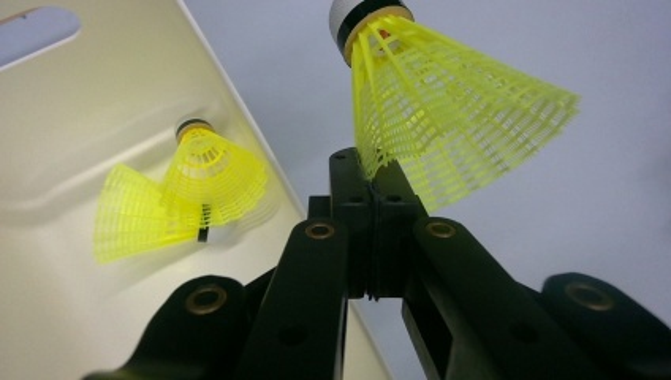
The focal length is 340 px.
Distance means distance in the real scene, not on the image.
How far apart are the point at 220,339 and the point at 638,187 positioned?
380mm

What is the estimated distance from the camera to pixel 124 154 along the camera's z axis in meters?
0.25

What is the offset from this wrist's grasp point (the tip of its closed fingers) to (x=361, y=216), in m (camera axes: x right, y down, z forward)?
(0.002, 0.011, -0.021)

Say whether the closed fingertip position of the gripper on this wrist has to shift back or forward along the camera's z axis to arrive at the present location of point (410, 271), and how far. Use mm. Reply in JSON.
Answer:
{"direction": "back", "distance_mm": 24}

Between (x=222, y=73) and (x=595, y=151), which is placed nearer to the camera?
(x=222, y=73)

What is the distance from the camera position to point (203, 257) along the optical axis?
25.2cm

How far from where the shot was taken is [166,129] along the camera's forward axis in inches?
10.19

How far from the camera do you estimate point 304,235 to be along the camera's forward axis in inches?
3.07

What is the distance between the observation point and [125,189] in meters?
0.21

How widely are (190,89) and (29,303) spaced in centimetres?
18.8

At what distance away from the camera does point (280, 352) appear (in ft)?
0.16

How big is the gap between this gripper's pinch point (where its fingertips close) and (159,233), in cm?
16.5

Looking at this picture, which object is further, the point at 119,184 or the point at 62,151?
the point at 62,151

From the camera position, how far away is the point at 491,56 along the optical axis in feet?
0.99

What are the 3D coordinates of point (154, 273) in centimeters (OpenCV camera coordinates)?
(-13.1, 6.0, 24.7)

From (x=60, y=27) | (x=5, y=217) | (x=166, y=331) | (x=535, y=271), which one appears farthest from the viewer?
(x=535, y=271)

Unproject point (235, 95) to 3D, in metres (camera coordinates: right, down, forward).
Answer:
(-0.080, -0.076, 0.274)

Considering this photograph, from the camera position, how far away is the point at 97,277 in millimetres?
243

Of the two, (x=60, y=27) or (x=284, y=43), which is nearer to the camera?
(x=60, y=27)

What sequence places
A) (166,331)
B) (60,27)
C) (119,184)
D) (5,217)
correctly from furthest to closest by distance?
1. (5,217)
2. (119,184)
3. (60,27)
4. (166,331)

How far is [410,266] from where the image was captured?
0.08 metres

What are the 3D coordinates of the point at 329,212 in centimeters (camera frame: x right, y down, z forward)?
(-0.2, 0.6, 9.8)

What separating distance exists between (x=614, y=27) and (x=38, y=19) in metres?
0.44

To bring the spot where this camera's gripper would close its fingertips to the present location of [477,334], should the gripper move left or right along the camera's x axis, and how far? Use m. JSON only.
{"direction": "right", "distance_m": 0.016}

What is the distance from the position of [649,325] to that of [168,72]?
0.29 m

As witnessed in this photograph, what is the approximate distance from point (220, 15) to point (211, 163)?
13.4 cm

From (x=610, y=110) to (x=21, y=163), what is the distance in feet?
1.56
